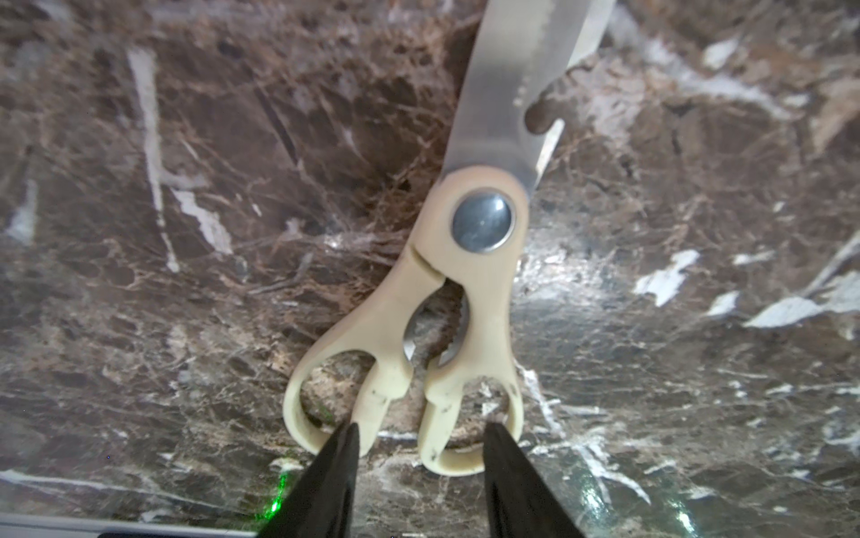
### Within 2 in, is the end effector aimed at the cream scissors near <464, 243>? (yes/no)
no

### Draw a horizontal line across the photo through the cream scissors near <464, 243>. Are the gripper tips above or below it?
below

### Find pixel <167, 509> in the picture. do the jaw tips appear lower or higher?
higher

